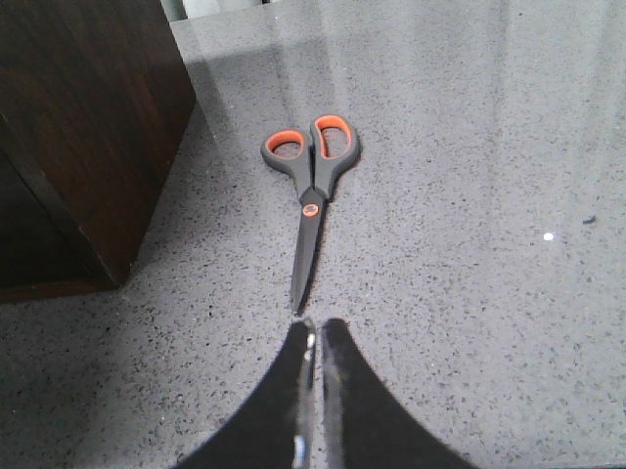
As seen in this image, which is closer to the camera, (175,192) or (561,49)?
(175,192)

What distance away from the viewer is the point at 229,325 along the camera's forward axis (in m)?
0.274

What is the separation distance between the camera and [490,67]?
17.13 inches

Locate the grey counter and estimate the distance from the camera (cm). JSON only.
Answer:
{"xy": [469, 245], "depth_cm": 28.5}

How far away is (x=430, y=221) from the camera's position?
30.7 cm

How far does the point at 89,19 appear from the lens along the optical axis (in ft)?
0.993

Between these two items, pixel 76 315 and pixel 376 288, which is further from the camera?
pixel 76 315

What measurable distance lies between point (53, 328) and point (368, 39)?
41.9cm

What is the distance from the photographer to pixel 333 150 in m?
0.384

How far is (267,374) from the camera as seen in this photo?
87 mm

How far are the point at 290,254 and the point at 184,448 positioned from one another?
0.417 feet

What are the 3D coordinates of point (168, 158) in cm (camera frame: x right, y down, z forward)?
(-12.5, -5.5, 40.5)

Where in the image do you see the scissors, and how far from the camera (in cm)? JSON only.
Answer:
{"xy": [313, 187], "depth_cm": 34.5}

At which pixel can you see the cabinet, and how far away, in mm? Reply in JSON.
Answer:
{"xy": [79, 128], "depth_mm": 281}

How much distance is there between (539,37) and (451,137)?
0.179 metres

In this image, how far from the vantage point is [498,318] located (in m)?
0.246

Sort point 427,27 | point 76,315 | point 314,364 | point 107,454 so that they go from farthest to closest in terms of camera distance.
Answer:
1. point 427,27
2. point 76,315
3. point 107,454
4. point 314,364

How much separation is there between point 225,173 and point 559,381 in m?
0.275

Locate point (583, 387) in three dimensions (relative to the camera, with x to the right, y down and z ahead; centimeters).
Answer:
(11.8, 7.2, 21.3)

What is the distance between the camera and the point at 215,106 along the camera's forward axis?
481 mm
